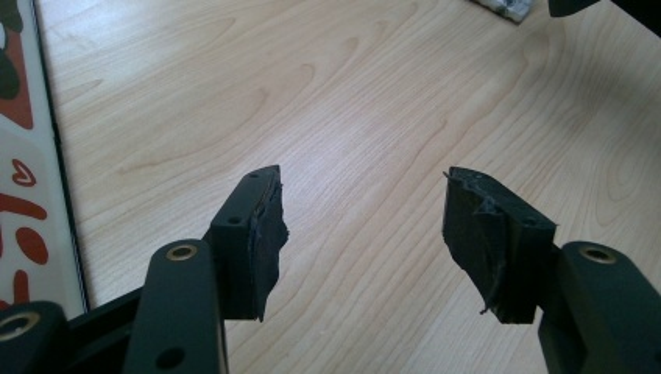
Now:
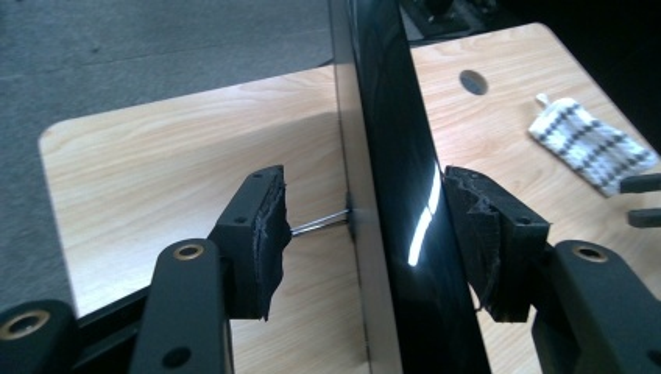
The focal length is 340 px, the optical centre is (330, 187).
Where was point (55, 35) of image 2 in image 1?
out of view
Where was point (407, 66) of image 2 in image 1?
moved
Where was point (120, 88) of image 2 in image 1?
out of view
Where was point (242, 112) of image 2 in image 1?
out of view
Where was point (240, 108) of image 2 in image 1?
out of view
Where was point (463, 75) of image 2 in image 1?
out of view
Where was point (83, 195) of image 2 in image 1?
out of view
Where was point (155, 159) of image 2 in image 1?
out of view
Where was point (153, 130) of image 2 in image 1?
out of view
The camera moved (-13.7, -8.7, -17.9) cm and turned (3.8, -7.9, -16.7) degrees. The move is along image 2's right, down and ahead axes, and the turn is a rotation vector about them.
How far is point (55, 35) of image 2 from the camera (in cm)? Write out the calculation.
Same point in image 1: out of view, so can't triangulate
Depth ≈ 110.6 cm
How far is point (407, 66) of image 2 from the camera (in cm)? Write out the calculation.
Same point in image 1: it moved, so can't triangulate
Depth ≈ 9.1 cm
